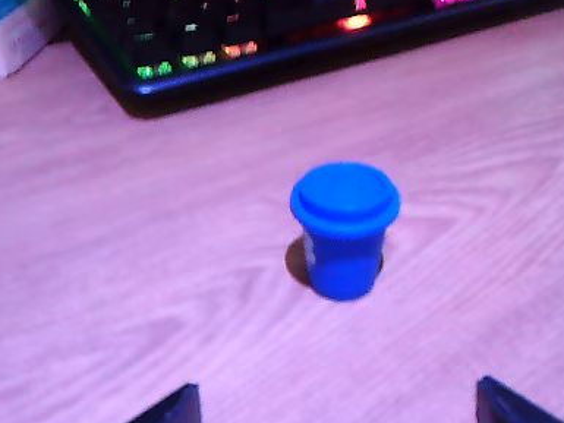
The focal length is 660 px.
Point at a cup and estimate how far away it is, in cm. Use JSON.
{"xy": [344, 204], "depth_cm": 20.8}
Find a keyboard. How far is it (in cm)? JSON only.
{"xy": [211, 8], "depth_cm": 35.1}
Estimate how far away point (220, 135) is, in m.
0.328
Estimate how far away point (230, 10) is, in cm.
34.9
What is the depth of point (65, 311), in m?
0.235
